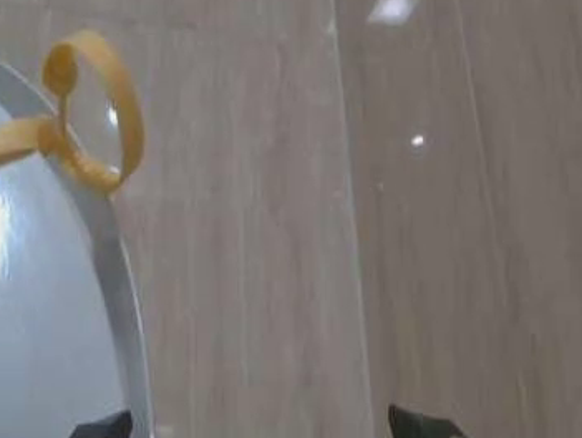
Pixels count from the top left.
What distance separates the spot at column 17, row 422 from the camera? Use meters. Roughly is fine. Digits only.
0.22

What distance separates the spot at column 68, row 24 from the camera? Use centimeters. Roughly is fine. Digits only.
69

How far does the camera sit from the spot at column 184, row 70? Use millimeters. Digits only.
716

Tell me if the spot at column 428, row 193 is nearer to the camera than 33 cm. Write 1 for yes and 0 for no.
0

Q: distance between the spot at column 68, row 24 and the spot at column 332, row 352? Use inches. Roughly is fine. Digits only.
18

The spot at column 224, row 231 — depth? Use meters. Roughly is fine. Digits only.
0.66

